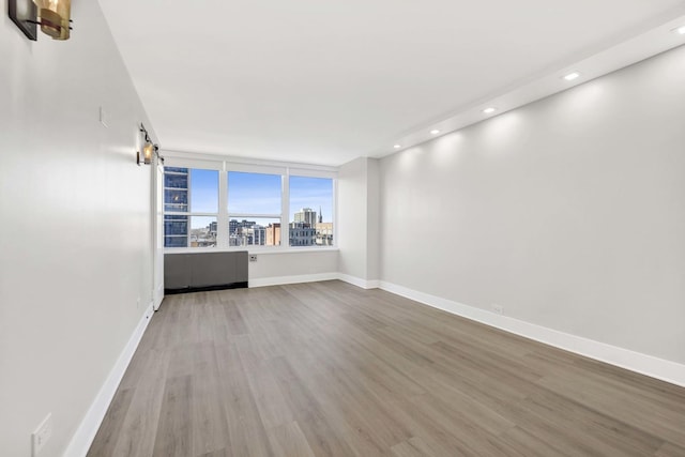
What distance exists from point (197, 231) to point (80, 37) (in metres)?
4.61

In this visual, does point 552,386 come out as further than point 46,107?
Yes

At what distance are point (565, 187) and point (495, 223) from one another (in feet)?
2.86

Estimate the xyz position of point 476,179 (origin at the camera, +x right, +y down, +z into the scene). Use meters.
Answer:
(1.81, -0.66, 4.01)

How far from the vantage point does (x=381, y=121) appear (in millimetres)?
4078

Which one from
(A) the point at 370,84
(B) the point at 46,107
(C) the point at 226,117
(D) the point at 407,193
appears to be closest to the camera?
(B) the point at 46,107

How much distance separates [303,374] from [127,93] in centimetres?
301

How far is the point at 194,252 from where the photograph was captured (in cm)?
565

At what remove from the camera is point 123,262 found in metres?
2.60

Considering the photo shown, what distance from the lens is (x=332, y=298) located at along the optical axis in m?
5.16

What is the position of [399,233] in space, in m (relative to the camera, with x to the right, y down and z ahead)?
(1.04, 0.10, 5.43)

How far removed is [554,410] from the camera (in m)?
2.04

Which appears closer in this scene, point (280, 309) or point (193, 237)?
point (280, 309)

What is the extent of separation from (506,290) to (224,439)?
330 cm

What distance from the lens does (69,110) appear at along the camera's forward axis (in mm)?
1487

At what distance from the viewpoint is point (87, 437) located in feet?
5.52

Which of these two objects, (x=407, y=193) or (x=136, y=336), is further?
(x=407, y=193)

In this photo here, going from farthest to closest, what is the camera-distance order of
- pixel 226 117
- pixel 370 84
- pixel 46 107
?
pixel 226 117 > pixel 370 84 > pixel 46 107

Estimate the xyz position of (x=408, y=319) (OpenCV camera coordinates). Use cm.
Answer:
(89, 123, 402)

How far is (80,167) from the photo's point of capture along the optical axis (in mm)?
1638

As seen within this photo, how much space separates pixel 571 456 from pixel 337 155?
531 centimetres

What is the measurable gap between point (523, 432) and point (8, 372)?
250 cm

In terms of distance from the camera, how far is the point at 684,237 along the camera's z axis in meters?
2.33
